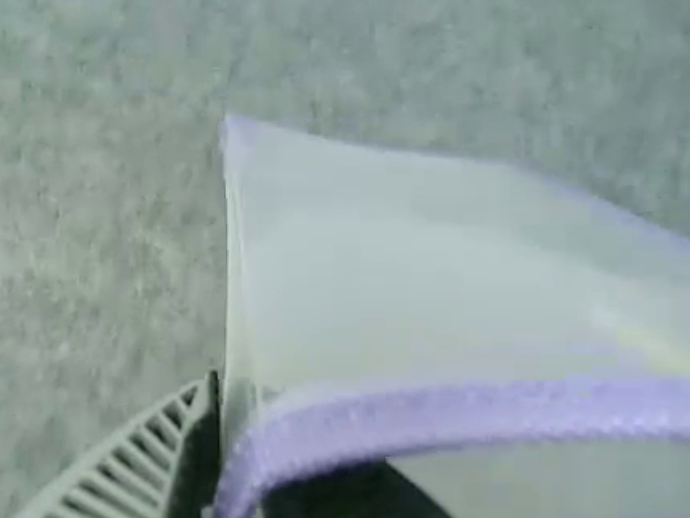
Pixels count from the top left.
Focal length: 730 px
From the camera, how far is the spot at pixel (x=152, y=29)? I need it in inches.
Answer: Its depth is about 12.9 in.
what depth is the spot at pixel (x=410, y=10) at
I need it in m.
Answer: That's 0.386 m.
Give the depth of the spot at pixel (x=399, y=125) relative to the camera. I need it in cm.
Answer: The camera is 33.6 cm from the spot at pixel (x=399, y=125).
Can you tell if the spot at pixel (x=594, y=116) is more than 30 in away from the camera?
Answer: No.
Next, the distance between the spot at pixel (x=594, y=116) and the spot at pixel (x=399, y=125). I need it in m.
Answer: Looks like 0.107 m.
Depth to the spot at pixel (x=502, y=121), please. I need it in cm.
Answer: Its depth is about 35.7 cm.
